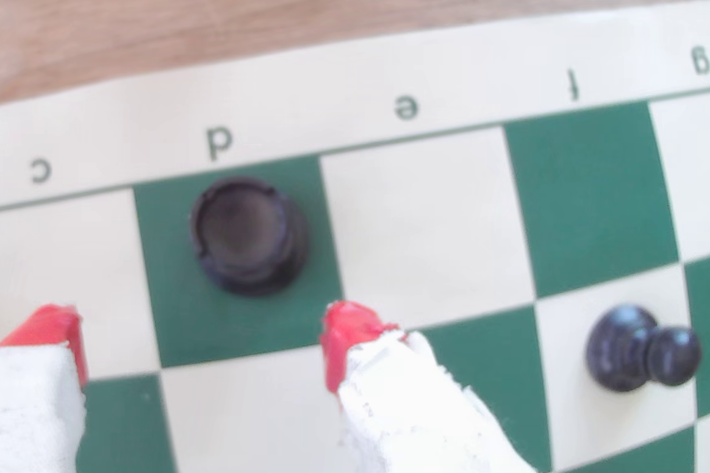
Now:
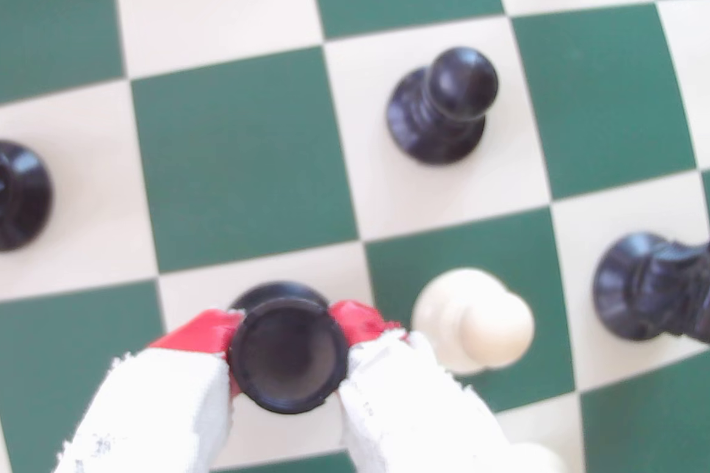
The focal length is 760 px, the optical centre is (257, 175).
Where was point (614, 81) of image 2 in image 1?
out of view
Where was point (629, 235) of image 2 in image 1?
out of view
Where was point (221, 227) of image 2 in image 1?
out of view
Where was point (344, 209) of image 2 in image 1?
out of view
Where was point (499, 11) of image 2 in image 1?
[546, 470]
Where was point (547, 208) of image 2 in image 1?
out of view
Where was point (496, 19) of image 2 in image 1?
out of view
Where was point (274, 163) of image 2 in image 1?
out of view
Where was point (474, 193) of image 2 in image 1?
out of view
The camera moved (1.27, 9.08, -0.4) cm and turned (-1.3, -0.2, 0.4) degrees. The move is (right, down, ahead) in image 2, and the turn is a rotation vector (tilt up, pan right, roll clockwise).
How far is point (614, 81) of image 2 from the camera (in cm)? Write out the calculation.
Same point in image 1: out of view, so can't triangulate
Estimated depth ≈ 13.7 cm
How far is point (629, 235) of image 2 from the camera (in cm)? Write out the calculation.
Same point in image 1: out of view, so can't triangulate
Estimated depth ≈ 13.0 cm
